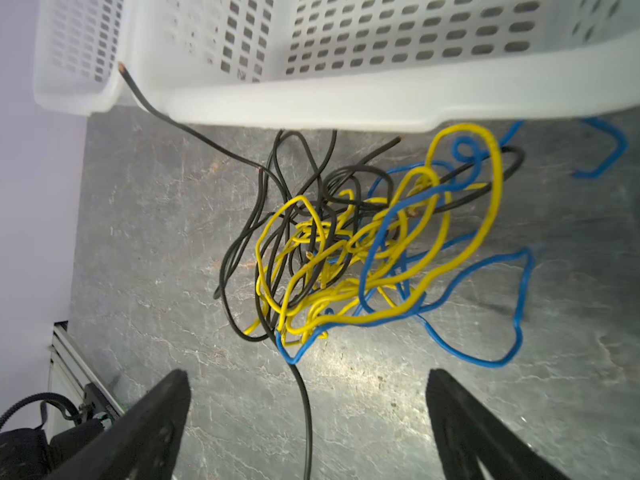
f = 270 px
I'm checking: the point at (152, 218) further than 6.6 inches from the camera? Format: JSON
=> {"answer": true}
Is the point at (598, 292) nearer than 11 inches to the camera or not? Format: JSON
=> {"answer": true}
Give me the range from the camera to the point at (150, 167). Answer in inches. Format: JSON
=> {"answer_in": 14.2}
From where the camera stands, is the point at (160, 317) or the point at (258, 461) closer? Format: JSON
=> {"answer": "point at (258, 461)"}
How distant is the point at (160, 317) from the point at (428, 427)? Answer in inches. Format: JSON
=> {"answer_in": 12.6}
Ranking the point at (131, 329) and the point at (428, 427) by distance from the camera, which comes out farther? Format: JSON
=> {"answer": "point at (131, 329)"}
